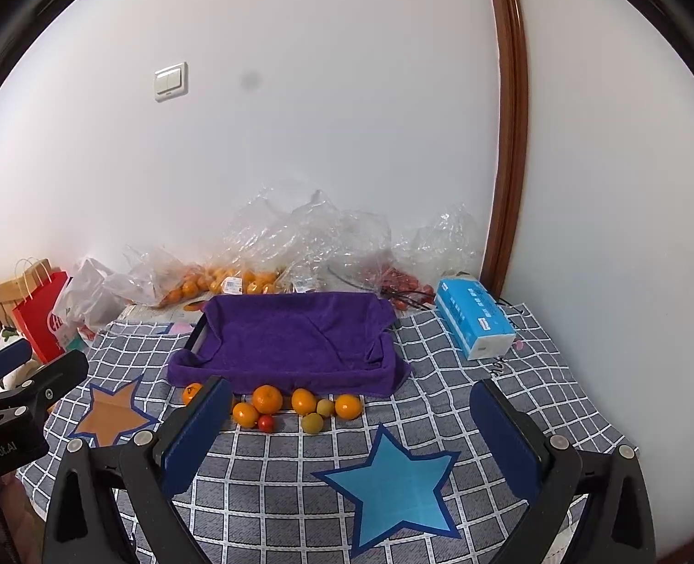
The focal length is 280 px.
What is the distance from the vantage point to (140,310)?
1.770 feet

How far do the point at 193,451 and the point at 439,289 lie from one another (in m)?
0.50

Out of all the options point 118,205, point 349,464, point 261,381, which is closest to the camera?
point 349,464

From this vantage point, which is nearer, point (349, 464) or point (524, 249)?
point (349, 464)

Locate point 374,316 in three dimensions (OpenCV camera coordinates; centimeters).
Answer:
(4.8, 6.0, 48.4)

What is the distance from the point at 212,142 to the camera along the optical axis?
528 millimetres

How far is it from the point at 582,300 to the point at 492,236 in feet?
1.03

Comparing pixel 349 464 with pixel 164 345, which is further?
pixel 164 345

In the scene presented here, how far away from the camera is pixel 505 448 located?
0.233 ft

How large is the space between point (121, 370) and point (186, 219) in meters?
0.39

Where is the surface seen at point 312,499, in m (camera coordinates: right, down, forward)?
(-0.038, 0.228, 0.232)

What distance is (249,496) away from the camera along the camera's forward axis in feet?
0.75

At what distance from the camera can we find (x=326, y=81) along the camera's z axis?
1.611ft

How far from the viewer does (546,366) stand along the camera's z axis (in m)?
0.39

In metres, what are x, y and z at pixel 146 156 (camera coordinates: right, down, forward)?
(-0.487, -0.314, 0.512)

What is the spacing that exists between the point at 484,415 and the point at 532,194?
2.092 feet

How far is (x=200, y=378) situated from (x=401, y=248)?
484 mm

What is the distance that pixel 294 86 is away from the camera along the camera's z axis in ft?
1.60

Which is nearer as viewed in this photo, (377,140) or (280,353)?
(280,353)

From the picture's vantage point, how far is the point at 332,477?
25.7 cm

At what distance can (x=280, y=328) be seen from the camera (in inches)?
19.42

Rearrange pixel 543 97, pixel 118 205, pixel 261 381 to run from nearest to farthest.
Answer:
pixel 261 381 → pixel 543 97 → pixel 118 205

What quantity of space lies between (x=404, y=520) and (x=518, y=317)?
0.47 meters
